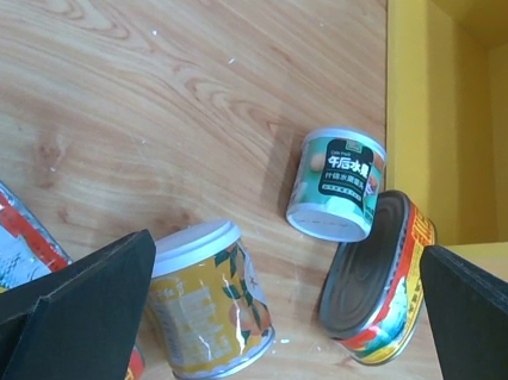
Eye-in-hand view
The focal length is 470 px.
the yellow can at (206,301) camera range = 9.6 in
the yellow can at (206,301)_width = 2.4 in
